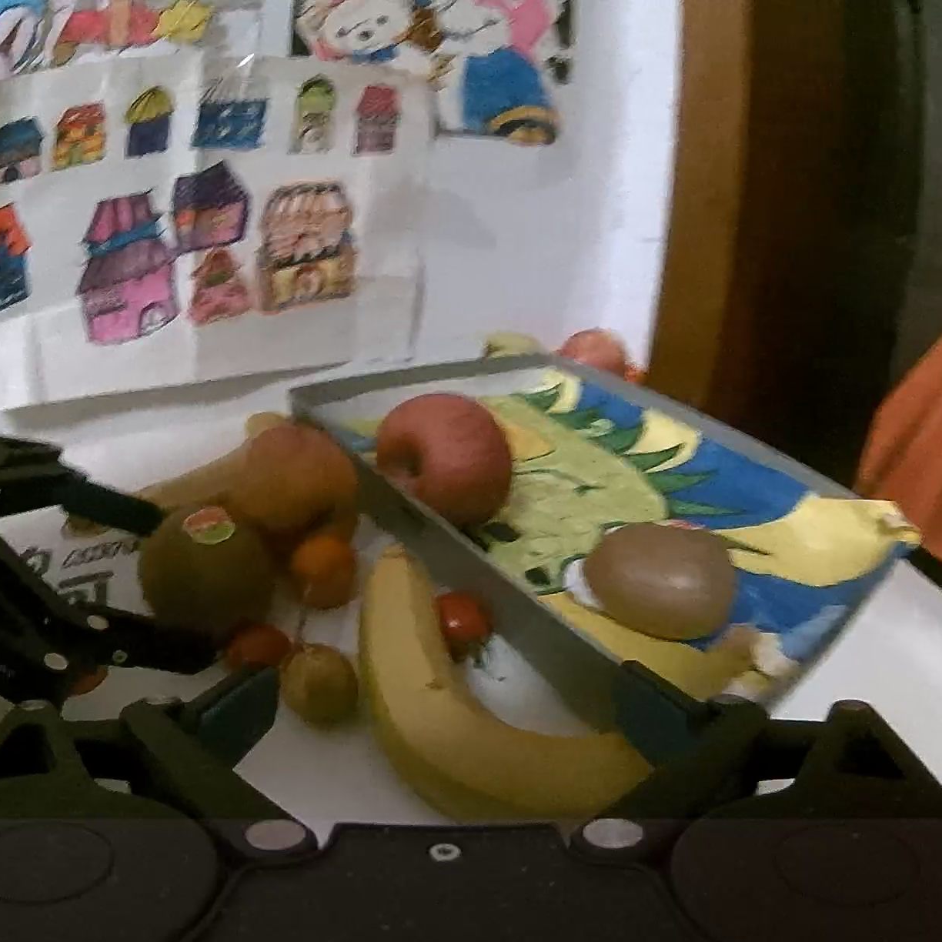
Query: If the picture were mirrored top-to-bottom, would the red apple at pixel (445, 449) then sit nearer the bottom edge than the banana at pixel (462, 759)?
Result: yes
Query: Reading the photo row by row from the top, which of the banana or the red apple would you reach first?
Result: the red apple
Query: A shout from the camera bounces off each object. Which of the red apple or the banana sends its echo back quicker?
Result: the banana
